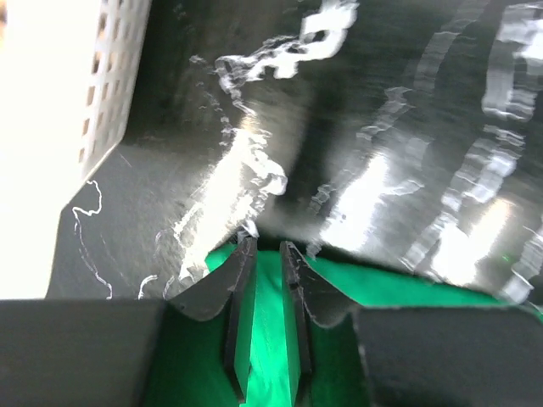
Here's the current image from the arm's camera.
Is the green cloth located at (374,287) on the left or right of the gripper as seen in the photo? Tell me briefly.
The answer is right.
